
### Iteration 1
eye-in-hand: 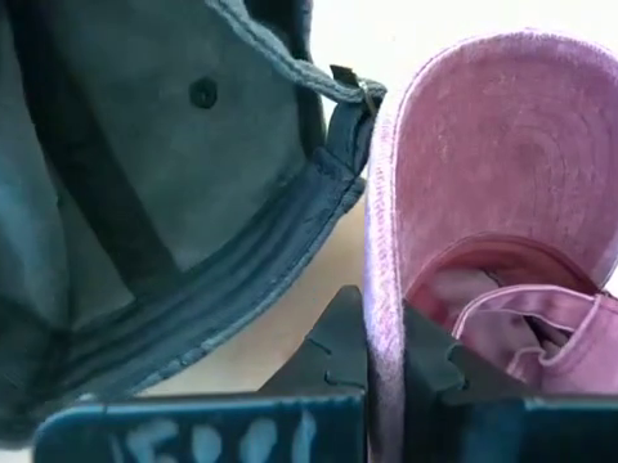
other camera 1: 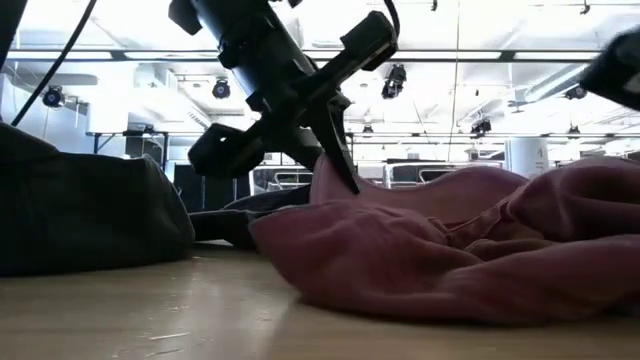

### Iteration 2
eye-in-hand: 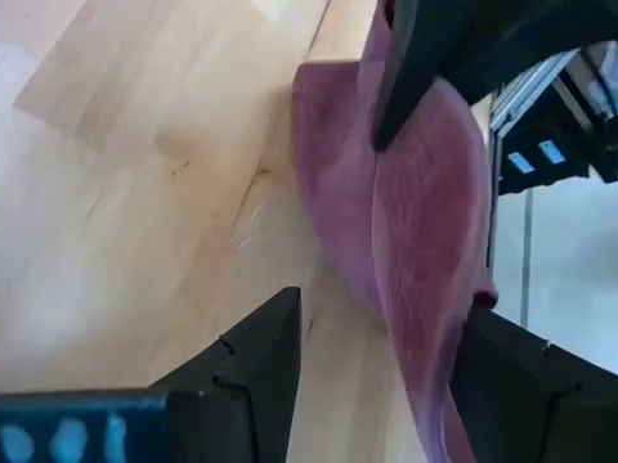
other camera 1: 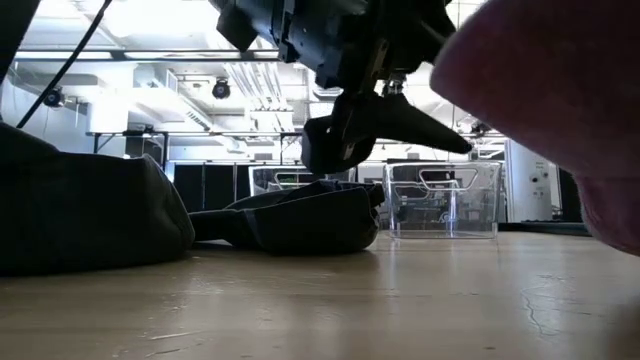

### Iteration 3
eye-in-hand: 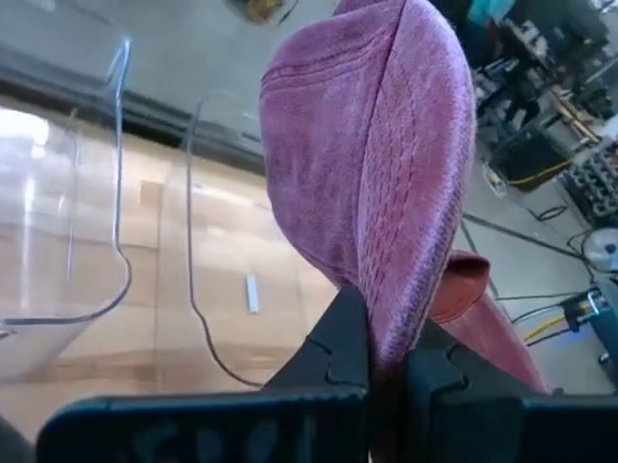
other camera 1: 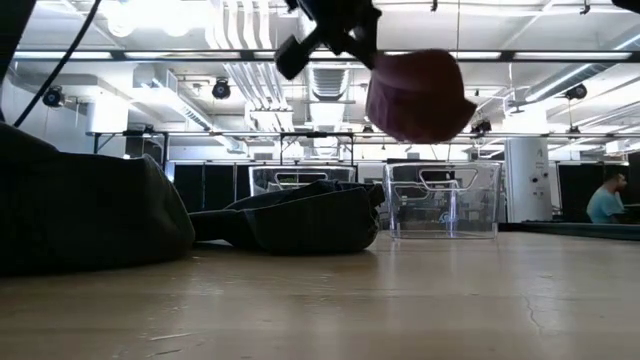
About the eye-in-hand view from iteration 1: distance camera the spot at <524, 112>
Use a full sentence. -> The distance between the lens and the spot at <524, 112> is 129 millimetres.
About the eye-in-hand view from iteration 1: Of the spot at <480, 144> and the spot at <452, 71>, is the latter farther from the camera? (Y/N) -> N
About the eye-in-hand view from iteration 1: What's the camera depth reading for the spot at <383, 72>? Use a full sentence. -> The camera sees the spot at <383, 72> at a depth of 163 millimetres.
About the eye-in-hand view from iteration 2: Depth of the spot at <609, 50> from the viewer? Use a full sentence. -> The camera sees the spot at <609, 50> at a depth of 481 millimetres.
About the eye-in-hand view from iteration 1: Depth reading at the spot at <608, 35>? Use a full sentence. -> Relative to the camera, the spot at <608, 35> sits at a depth of 230 millimetres.
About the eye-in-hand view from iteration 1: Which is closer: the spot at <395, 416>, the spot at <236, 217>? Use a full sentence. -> Of the spot at <395, 416> and the spot at <236, 217>, nearest the camera position is the spot at <395, 416>.
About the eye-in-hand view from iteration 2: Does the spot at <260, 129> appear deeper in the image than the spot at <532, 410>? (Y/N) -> Y
